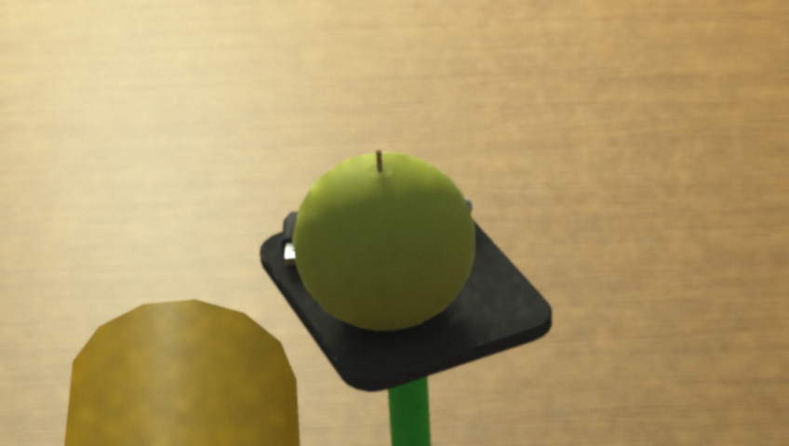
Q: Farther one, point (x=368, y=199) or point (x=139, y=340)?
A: point (x=368, y=199)
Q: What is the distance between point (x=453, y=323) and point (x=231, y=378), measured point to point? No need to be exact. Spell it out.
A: thirty-two centimetres
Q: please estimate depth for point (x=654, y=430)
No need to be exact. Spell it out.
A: one hundred eleven centimetres
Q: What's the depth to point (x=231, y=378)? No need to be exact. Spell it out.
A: fifty-six centimetres
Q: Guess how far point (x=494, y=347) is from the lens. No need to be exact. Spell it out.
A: eighty-six centimetres
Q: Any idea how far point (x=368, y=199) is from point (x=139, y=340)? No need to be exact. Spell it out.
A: twenty-seven centimetres
